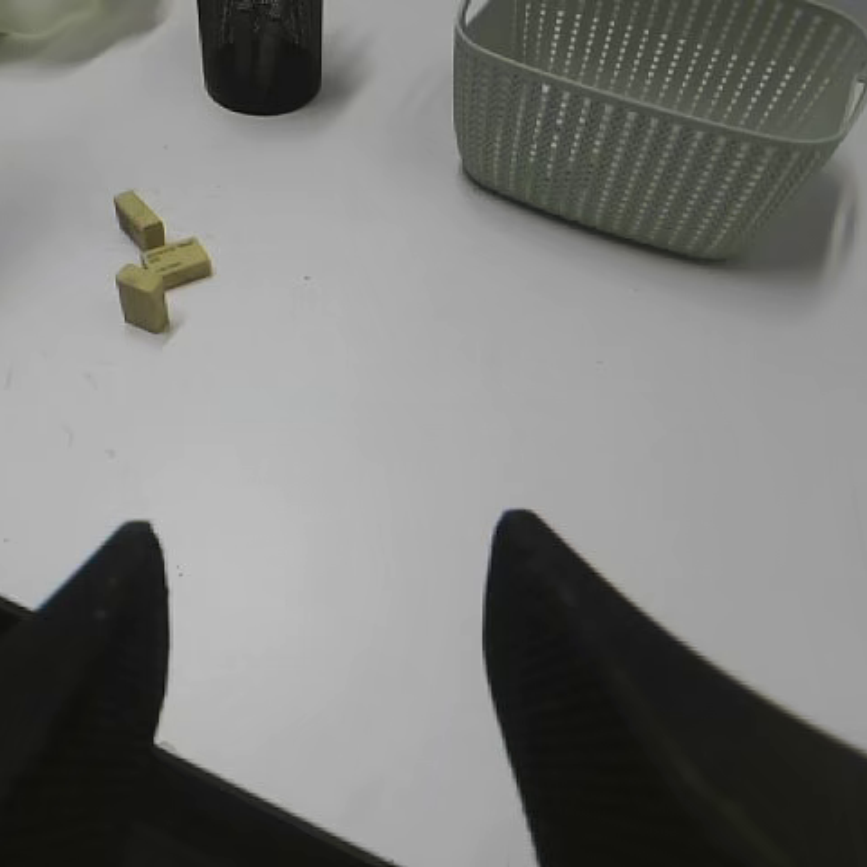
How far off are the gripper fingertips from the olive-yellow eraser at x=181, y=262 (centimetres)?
36.8 cm
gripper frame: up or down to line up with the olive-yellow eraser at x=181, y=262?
down
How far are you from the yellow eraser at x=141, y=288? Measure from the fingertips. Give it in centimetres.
33.2 cm
